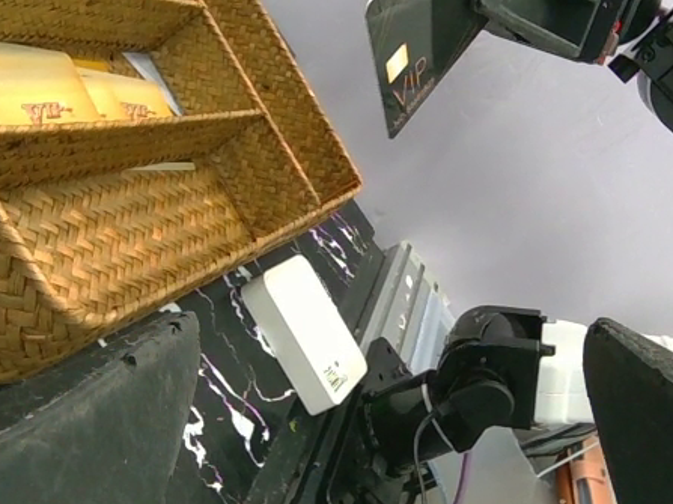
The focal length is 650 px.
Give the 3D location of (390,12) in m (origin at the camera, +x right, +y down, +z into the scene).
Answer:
(0.016, -0.070, 0.190)

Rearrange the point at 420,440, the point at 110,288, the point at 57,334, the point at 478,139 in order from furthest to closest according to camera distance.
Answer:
the point at 478,139
the point at 420,440
the point at 110,288
the point at 57,334

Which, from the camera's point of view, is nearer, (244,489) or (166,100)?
(244,489)

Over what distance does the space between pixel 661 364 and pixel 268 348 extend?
1.196 ft

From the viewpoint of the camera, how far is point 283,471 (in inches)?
16.00

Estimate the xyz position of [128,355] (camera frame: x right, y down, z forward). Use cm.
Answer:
(-3.6, 1.8, 11.8)

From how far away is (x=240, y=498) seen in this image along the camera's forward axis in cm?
36.4

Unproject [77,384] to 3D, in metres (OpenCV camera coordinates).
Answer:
(-0.039, 0.020, 0.103)

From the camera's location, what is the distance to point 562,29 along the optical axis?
0.269 meters

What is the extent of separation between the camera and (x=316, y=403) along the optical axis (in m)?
0.450

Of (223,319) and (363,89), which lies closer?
(223,319)

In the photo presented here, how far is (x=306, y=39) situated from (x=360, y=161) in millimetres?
139

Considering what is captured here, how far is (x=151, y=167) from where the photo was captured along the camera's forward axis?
17.12 inches

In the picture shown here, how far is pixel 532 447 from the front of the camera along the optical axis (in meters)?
0.778

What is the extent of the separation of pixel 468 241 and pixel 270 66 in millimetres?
304

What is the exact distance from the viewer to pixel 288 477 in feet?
1.339

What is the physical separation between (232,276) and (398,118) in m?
0.267

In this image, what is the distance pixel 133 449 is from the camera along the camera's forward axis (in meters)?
0.118

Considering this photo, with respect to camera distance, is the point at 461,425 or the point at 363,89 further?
the point at 363,89

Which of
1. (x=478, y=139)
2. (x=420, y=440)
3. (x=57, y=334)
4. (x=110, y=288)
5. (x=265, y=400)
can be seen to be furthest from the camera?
(x=478, y=139)

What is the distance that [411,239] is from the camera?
29.40 inches

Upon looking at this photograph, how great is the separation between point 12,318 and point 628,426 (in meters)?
0.223
